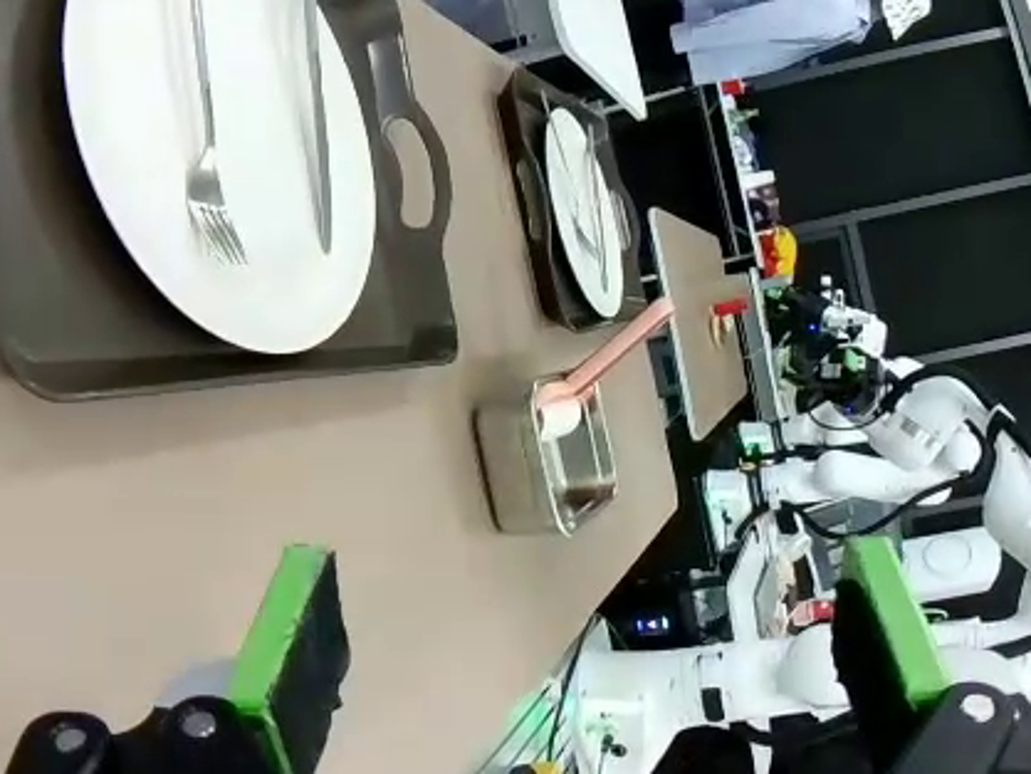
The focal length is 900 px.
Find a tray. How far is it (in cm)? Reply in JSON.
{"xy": [527, 100], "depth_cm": 97.8}
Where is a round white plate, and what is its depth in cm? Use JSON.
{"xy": [288, 300], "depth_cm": 45.6}
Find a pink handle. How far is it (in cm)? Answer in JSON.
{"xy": [577, 384], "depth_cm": 72.0}
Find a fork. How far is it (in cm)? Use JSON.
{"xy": [203, 194], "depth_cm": 41.4}
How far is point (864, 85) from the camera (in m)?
4.684
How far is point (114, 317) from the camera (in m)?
0.353
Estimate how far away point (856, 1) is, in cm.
285.3
